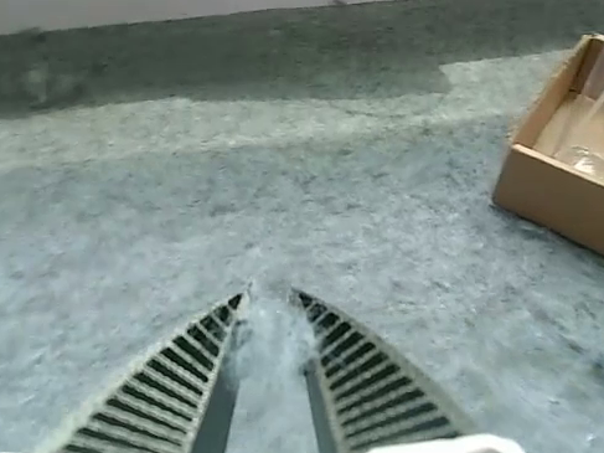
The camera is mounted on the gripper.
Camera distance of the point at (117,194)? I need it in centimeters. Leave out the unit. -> 31.5
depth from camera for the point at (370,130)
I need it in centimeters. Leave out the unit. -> 36.1
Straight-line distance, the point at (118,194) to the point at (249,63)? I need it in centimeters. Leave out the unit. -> 15.4
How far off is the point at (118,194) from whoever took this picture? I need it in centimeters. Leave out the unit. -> 31.5
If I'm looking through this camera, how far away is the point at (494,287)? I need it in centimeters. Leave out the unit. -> 27.9
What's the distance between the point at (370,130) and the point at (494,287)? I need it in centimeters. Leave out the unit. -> 13.3
